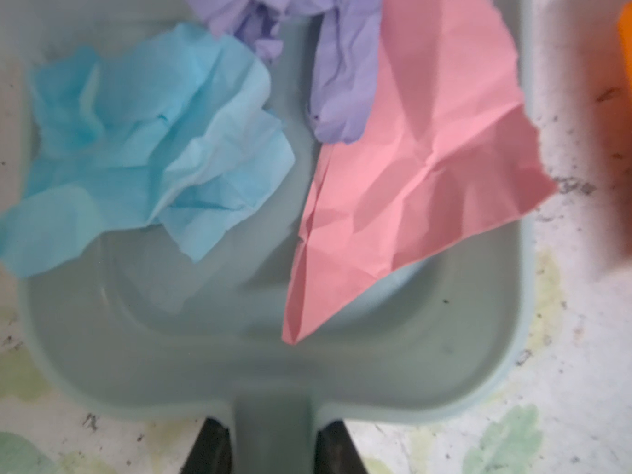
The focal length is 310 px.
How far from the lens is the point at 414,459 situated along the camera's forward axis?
0.374 ft

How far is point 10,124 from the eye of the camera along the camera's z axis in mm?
82

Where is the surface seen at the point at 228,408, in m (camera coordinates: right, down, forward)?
(-0.021, 0.038, 0.073)

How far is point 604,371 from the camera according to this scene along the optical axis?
11.6 centimetres

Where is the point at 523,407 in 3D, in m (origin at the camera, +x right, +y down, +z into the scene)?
(0.066, 0.051, 0.115)

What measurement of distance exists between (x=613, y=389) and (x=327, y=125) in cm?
12.2

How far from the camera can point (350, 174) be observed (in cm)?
8.7

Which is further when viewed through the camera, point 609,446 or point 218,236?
point 609,446

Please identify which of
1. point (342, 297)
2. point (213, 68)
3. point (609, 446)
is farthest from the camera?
point (609, 446)

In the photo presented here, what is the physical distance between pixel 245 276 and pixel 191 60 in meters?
0.06

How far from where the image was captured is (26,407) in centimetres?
9.6

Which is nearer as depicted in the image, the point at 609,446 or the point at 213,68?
the point at 213,68

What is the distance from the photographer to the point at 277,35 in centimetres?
8.3

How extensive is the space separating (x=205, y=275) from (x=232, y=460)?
4.6 cm

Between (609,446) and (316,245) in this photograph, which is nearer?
(316,245)

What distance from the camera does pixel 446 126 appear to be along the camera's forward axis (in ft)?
0.27

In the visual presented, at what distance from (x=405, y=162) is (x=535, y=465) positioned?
0.11m

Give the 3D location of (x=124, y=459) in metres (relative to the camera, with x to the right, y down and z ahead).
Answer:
(-0.066, 0.071, 0.103)

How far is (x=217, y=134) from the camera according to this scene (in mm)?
70

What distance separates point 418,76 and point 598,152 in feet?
0.21

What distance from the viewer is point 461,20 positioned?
0.08 m

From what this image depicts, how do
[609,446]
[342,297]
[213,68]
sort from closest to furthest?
[213,68] < [342,297] < [609,446]

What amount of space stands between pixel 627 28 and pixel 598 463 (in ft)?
0.41
